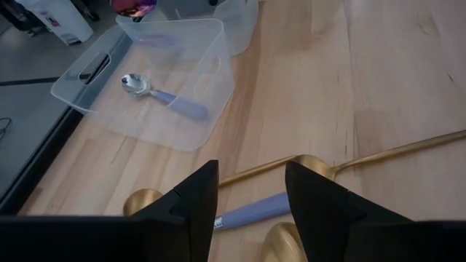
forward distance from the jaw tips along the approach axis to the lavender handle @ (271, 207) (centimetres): 7
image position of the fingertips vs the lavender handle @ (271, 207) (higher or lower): higher
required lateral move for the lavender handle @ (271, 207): right
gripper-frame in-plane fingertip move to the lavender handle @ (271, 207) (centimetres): right 2; down 8
